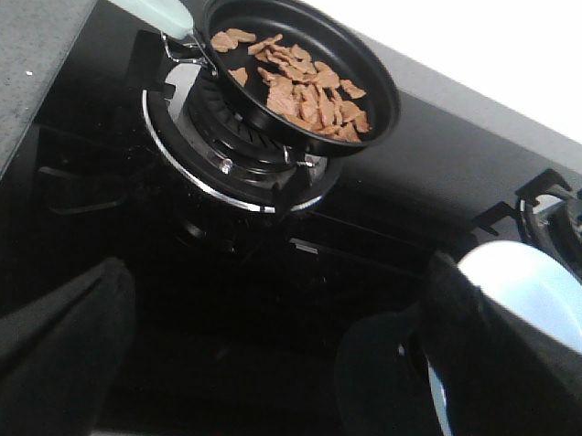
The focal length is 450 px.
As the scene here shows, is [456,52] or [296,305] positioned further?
[456,52]

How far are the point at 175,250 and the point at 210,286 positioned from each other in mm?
33

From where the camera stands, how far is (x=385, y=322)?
1.134 feet

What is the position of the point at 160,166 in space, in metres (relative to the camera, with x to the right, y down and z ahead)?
(-0.093, -0.037, 0.319)

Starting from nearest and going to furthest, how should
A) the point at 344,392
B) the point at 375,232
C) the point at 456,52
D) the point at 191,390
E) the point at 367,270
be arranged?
the point at 191,390, the point at 344,392, the point at 367,270, the point at 375,232, the point at 456,52

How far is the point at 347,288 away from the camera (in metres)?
0.346

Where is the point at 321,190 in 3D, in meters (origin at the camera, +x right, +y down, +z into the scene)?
(0.026, -0.023, 0.374)

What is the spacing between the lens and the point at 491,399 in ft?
0.268

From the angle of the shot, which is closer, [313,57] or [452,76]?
[313,57]

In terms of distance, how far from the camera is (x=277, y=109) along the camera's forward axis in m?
0.306

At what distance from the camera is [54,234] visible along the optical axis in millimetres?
261

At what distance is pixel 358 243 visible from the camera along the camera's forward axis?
1.235ft

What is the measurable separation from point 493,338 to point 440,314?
0.017 m

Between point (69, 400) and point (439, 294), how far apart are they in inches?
2.95

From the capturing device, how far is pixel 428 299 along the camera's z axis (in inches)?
4.11

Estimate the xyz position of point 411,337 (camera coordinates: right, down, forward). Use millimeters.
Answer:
(92, 91, 349)

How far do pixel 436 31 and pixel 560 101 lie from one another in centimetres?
25.0

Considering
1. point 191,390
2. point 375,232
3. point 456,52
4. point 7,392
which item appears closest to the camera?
point 7,392

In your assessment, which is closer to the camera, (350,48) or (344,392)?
(344,392)

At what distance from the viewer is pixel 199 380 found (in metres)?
0.258

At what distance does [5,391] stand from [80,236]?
0.728 ft

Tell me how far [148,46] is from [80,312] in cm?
26.1

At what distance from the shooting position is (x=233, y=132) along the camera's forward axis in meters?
0.324
